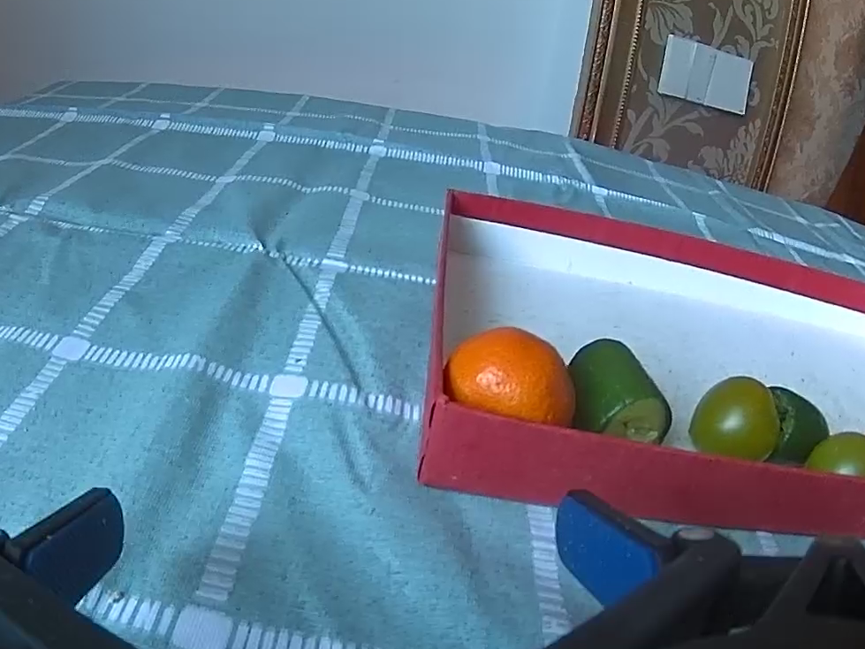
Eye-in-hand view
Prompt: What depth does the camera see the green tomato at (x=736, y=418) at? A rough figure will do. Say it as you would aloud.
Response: Twenty centimetres.

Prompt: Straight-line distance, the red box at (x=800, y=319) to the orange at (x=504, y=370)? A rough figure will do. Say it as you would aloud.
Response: Twenty-seven centimetres.

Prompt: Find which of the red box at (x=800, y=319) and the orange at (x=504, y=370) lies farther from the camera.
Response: The red box.

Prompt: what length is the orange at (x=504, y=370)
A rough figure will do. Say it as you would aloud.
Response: Four centimetres.

